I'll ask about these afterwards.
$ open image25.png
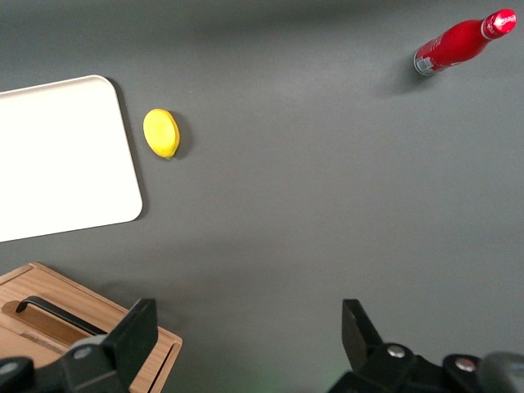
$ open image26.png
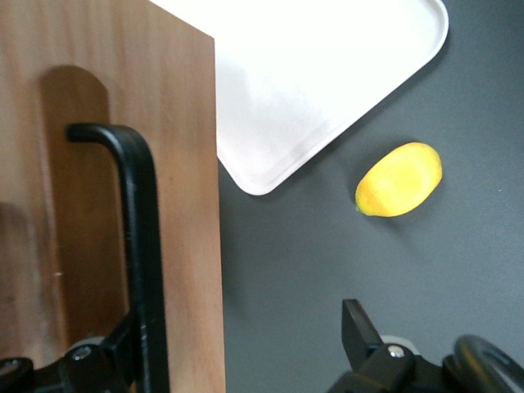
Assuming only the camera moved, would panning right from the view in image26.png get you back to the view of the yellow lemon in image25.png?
yes

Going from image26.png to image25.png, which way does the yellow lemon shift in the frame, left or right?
left

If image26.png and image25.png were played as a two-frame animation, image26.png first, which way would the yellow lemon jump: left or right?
left

